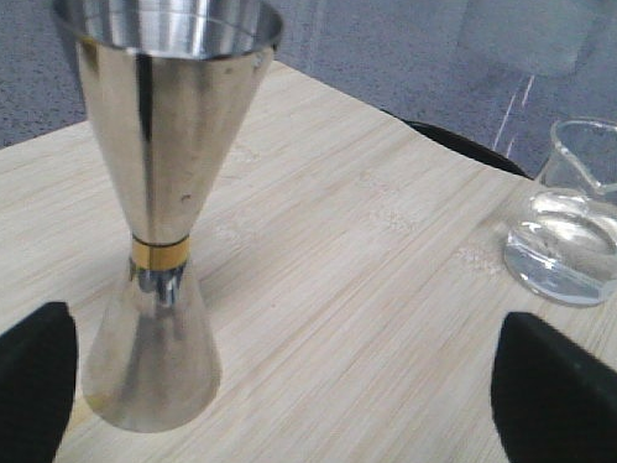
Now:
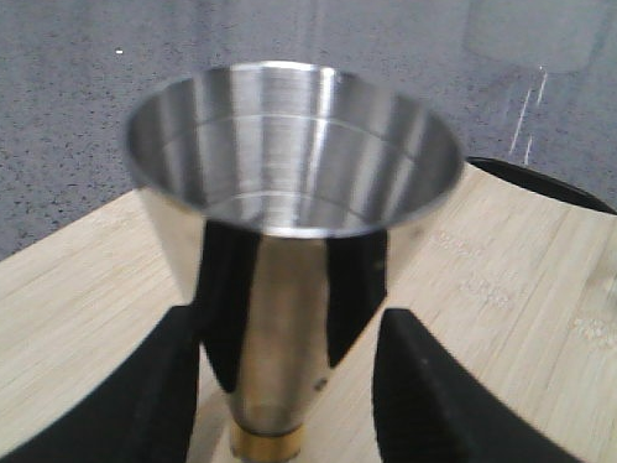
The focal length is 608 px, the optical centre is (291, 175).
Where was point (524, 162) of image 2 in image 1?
[464, 134]
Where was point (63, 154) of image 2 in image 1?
[51, 84]
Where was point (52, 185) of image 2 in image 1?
[37, 107]
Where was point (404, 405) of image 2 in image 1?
on the gripper
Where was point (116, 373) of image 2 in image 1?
on the gripper
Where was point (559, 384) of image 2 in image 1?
[430, 290]
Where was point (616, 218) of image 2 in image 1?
[523, 179]
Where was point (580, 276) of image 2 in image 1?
[475, 218]
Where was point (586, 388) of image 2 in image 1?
[452, 295]
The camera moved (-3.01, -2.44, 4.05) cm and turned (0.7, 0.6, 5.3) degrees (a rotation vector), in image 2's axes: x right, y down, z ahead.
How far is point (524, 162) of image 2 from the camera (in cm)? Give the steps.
Same point in image 1: (464, 134)
Lens distortion: small
With the camera's turn undone = (464, 134) rotated by (-0.7, -0.6, -5.3) degrees = (453, 126)
Disparity in x = 453 − 524 = -71 px
Pixels from centre = 453 − 291 = 162 px
Depth = (focal length × move right − pixels from centre × move ahead) / disparity = (608 × (-3.01) − 162 × 4.05) / (-71) = (-1830.08 − 656.1) / (-71) = -2486.18 / (-71) = 35.0 cm
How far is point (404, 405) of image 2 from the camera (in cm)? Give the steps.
Same point in image 1: it moves with the camera, so can't triangulate
Depth by eye ≈ 9.4 cm
